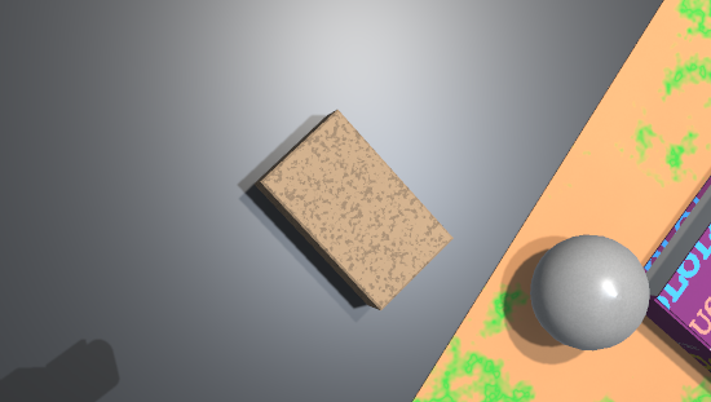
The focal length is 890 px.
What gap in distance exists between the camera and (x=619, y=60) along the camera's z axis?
35.7 centimetres

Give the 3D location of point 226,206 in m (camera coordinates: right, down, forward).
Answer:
(-0.046, 0.002, 0.320)

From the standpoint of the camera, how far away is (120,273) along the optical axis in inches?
12.26

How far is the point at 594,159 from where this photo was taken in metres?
0.35

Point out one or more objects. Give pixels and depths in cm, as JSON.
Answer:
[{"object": "box", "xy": [354, 211], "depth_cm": 31.0}, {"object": "ball", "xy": [590, 292], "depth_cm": 30.7}]

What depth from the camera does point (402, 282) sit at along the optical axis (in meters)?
0.31

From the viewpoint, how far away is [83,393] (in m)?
0.31

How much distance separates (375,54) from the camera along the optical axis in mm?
334

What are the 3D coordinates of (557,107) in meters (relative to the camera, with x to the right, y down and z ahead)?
(0.080, -0.037, 0.350)

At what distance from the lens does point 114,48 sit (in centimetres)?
31.2

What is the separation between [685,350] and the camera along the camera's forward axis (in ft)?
1.18
